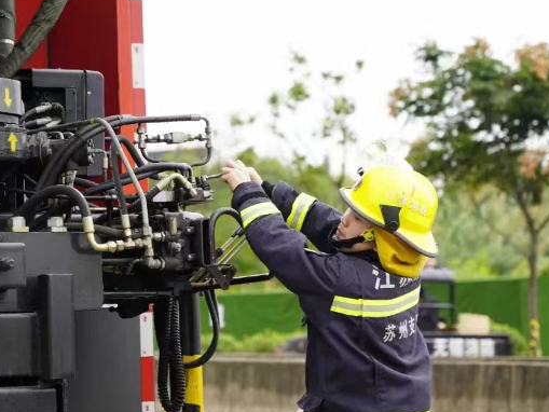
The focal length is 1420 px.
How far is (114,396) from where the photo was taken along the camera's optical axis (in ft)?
17.0

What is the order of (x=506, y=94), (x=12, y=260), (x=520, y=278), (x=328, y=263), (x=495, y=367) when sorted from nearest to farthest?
(x=12, y=260) → (x=328, y=263) → (x=495, y=367) → (x=506, y=94) → (x=520, y=278)

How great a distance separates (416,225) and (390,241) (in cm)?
10

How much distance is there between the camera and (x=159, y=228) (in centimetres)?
438

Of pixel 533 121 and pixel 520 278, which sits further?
pixel 520 278

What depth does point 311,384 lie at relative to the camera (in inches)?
183

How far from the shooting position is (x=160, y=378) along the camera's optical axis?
4762 mm

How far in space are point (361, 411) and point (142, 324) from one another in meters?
1.16

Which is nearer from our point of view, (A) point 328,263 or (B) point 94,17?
(A) point 328,263

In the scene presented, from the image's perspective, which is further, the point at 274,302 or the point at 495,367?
the point at 274,302

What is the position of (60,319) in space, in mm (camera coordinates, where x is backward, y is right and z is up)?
(-3700, -559, -298)

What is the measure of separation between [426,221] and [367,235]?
8.2 inches

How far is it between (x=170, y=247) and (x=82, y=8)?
156 centimetres

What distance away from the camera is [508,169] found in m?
19.5

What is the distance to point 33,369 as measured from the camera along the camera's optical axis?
368 cm

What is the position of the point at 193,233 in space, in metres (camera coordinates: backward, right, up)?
(-4.37, -0.25, -0.08)

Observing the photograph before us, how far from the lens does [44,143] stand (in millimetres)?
4262

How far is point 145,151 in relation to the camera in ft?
16.0

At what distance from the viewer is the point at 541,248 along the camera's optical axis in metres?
35.9

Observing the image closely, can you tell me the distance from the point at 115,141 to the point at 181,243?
14.7 inches

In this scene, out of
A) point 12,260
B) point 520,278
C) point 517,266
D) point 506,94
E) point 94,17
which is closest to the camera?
point 12,260

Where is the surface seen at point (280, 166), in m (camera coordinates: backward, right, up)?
(-32.99, 0.15, 0.92)

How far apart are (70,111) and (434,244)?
128 cm
